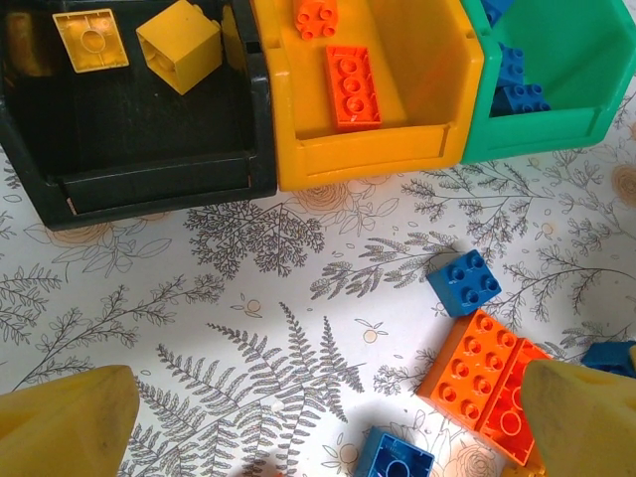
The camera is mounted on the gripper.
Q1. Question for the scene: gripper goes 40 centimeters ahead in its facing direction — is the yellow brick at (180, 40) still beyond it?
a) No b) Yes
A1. a

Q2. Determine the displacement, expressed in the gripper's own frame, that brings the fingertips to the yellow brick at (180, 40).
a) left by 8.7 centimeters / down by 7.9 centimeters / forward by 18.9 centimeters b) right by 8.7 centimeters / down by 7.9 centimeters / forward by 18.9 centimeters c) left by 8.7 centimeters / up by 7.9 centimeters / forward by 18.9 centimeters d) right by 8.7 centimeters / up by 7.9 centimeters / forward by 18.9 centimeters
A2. c

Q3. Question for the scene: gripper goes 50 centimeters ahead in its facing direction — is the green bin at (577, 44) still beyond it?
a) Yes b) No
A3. b

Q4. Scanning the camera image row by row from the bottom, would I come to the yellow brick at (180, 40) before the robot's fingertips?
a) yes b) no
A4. b

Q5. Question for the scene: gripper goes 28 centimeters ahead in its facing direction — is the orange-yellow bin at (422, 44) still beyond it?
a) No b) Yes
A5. a

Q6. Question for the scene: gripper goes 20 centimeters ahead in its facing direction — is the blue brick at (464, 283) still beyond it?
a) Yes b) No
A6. b

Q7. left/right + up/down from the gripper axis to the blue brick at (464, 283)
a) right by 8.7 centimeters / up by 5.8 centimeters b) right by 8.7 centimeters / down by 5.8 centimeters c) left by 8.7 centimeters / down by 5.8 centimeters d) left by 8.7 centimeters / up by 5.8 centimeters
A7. b

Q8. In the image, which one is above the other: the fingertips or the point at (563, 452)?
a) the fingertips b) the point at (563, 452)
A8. a

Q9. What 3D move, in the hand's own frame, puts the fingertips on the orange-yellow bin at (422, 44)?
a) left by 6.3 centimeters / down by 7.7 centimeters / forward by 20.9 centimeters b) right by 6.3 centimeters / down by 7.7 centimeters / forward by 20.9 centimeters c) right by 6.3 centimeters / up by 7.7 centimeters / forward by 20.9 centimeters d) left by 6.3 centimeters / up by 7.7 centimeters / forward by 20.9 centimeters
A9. c

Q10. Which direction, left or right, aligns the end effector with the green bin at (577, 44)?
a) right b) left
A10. a

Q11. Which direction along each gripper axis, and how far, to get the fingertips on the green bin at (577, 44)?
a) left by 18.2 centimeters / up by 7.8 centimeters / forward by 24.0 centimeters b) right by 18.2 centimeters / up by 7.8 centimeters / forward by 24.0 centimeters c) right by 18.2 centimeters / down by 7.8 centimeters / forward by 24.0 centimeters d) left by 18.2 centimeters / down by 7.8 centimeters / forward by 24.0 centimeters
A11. b

